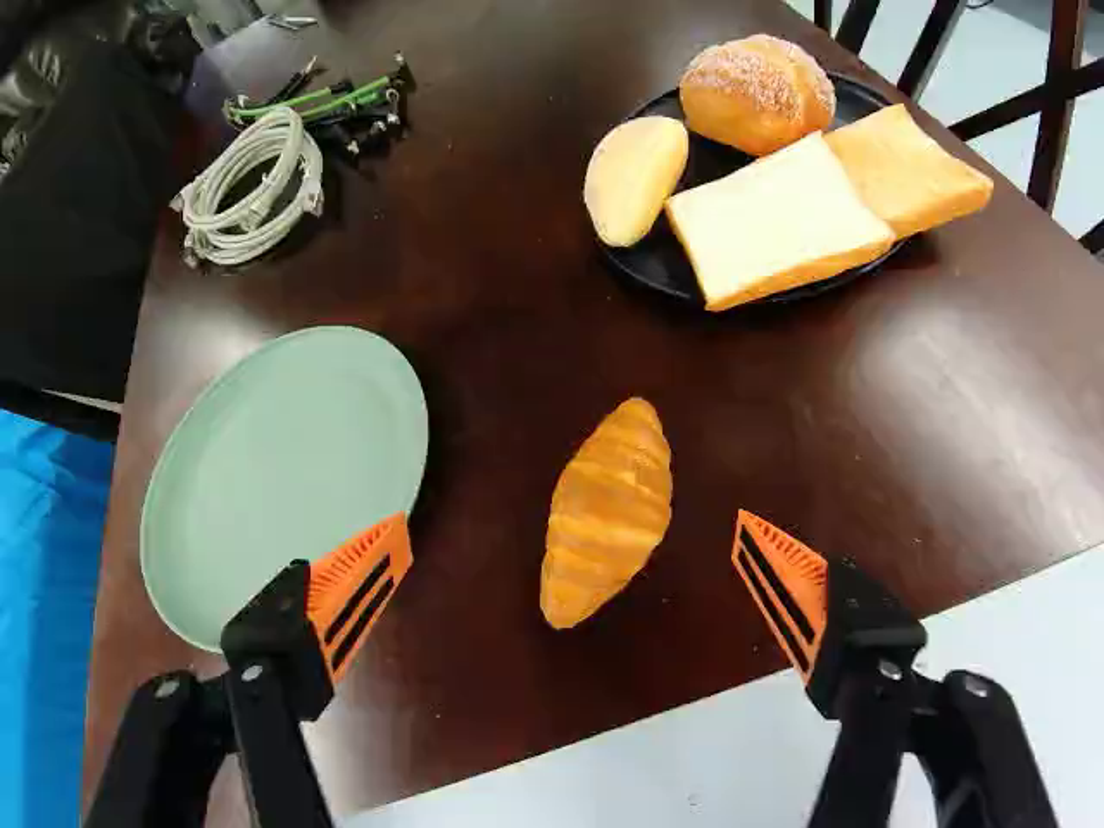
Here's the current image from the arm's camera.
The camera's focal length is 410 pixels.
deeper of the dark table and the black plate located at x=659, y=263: black plate
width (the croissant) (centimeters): 7
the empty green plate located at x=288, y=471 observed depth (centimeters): 33
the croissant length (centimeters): 13
